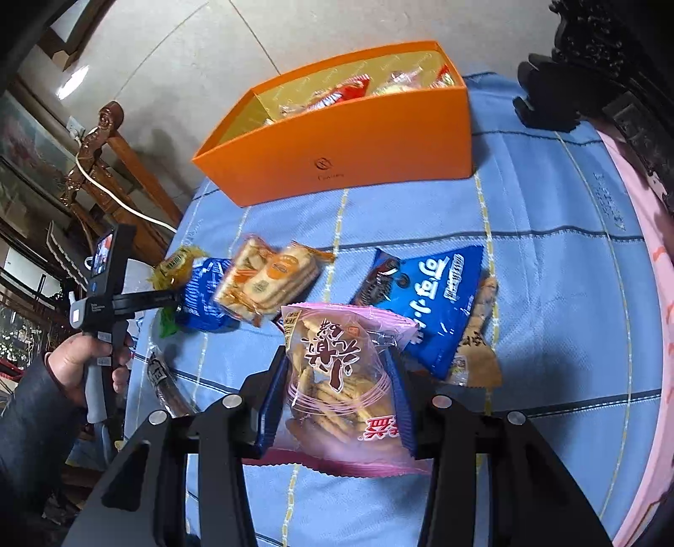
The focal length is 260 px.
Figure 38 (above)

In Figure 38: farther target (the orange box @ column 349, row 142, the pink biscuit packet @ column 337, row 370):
the orange box
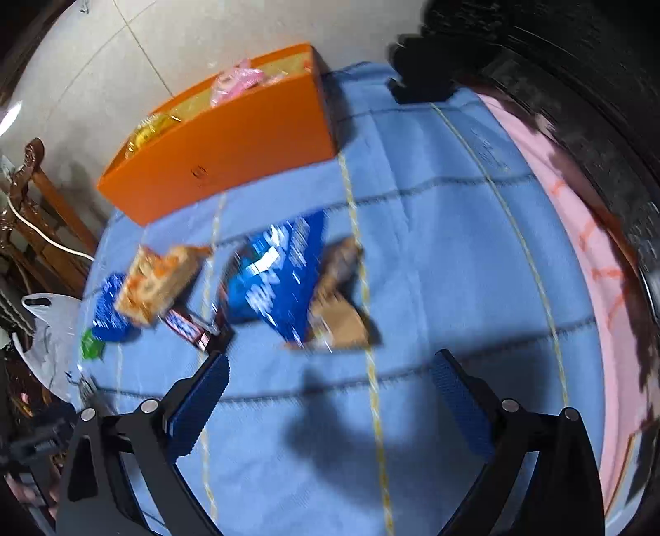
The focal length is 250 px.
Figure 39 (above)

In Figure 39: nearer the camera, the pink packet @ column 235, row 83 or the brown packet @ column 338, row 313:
the brown packet
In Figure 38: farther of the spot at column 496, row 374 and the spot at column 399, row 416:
the spot at column 496, row 374
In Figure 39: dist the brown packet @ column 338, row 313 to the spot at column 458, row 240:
121mm
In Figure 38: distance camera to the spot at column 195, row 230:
399mm
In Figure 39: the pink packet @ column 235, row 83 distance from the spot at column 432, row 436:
381mm
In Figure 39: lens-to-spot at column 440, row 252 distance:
193mm
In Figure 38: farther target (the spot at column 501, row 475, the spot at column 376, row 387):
the spot at column 376, row 387
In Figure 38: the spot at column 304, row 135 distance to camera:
229mm
